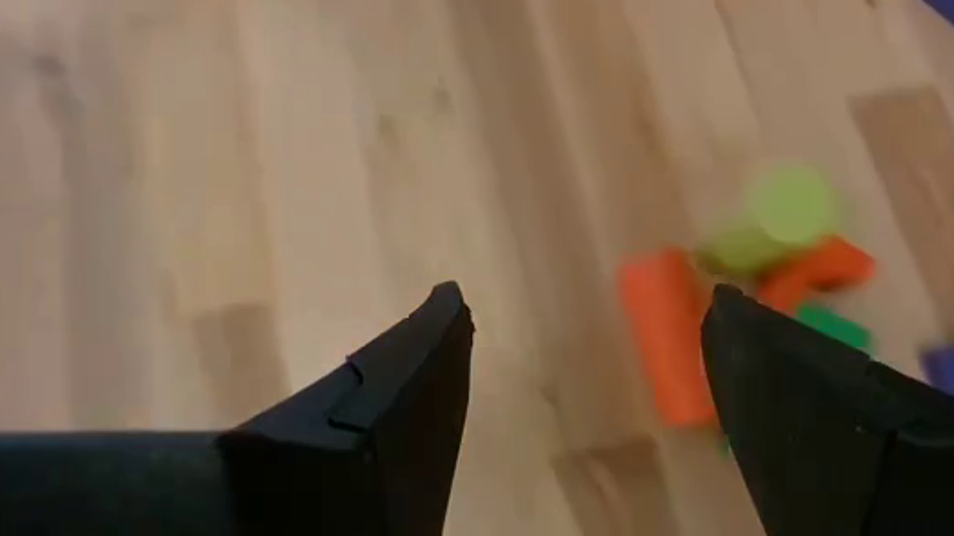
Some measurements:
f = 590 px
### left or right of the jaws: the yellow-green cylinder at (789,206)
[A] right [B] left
A

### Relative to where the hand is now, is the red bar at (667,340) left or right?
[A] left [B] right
B

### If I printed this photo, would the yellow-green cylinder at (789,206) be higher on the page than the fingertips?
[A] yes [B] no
A

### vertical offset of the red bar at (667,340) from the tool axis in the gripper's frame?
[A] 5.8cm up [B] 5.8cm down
B

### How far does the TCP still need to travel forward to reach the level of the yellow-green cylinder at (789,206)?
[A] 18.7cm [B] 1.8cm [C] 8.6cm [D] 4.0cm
C

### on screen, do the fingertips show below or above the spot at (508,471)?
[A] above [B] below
A

